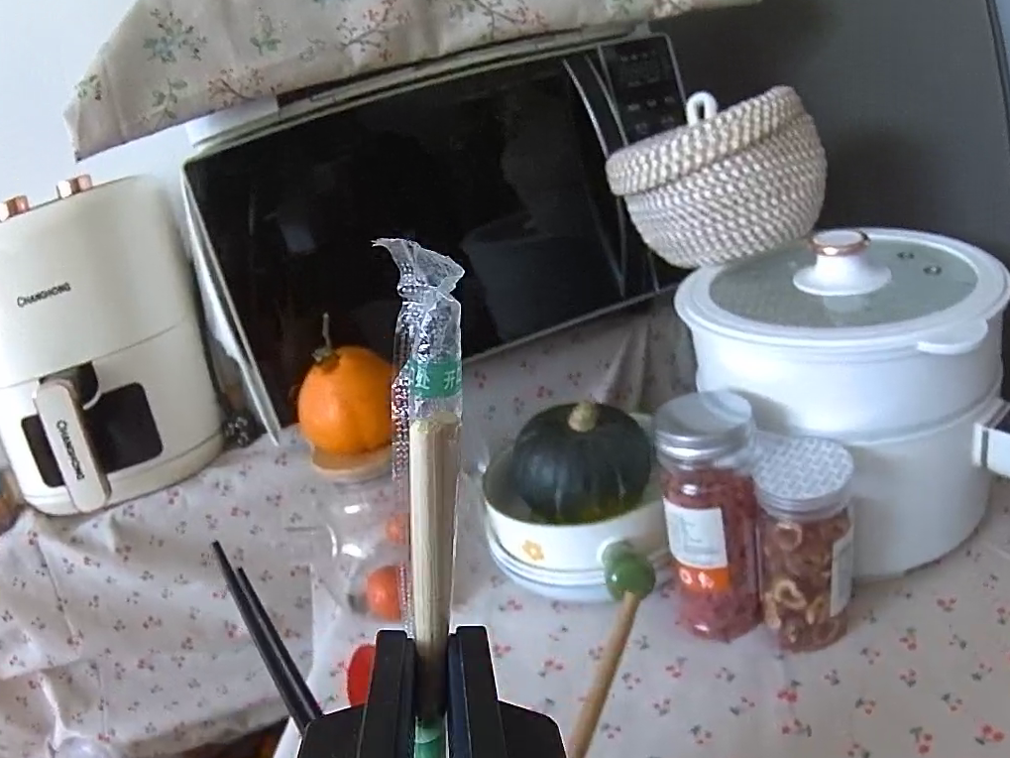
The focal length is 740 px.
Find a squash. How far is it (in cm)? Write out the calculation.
Position in the image: (345, 394)
Edge pixels: (331, 453), (367, 348)
Apparent span = √((367 - 331)² + (453 - 348)²) = 111 px
Physical span ≈ 7.7 cm
Depth = focal length · physical span / apparent span = 740 · 7.7 / 111 = 51.3 cm
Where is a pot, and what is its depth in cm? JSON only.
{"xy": [868, 339], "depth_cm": 34.0}
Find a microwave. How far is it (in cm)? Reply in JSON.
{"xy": [478, 156], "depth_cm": 58.7}
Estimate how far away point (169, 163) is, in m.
0.681
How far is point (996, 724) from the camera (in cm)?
29.3
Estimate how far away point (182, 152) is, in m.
0.675
